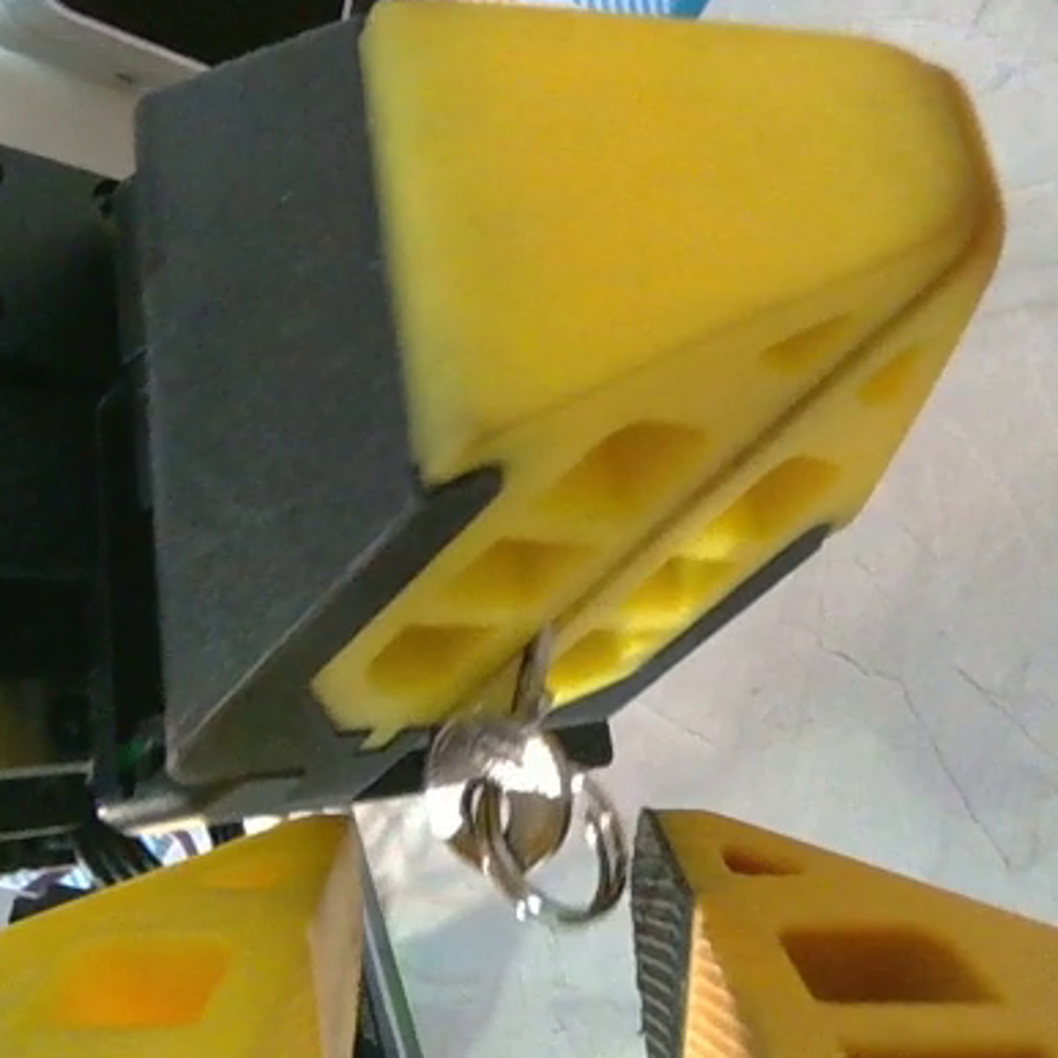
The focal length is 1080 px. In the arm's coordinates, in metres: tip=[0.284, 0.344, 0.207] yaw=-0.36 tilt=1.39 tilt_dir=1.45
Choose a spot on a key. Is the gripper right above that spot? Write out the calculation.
Key: at (518, 791)
Spot straight below the gripper: (499, 870)
Error right in the picture ≈ 0.006 m
Error up in the picture ≈ 0.003 m
Picture right, in the arm's axes = (cos(yaw), sin(yaw)) = (cos(-0.36), sin(-0.36)) = (0.936, -0.352)
Picture up, in the arm's axes = (-sin(yaw), cos(yaw)) = (0.352, 0.936)
Move = error right × picture right + error up × picture up = 0.006 × (0.936, -0.352) + 0.003 × (0.352, 0.936) = (0.007, 0.001) m
Target = tip + move = (0.284, 0.344) + (0.007, 0.001) = (0.291, 0.345) m
Length of the move = √(0.007² + 0.001²) = 0.007 m
Lined up (within 0.02 m)? 0.007 < 0.02, so yes
